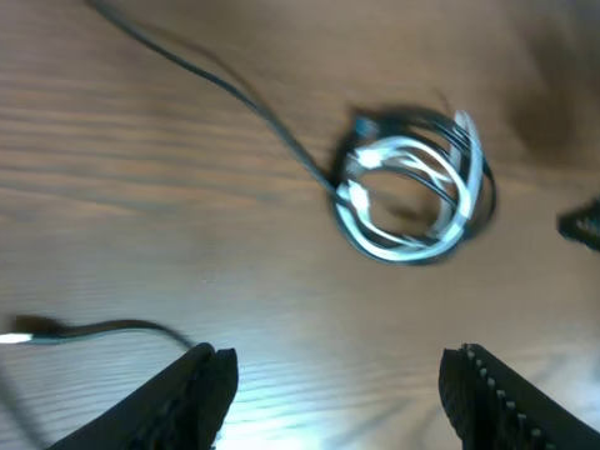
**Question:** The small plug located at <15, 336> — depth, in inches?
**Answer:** 10.8 inches

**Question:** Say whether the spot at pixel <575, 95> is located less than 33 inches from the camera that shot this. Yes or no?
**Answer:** Yes

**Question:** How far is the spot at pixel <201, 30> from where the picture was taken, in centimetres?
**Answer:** 30.7 centimetres

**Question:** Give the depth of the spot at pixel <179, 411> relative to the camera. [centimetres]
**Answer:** 8.1 centimetres

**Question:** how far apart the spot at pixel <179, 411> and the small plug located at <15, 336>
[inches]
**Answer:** 9.9 inches

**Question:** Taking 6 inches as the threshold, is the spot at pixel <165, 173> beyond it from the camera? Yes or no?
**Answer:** Yes

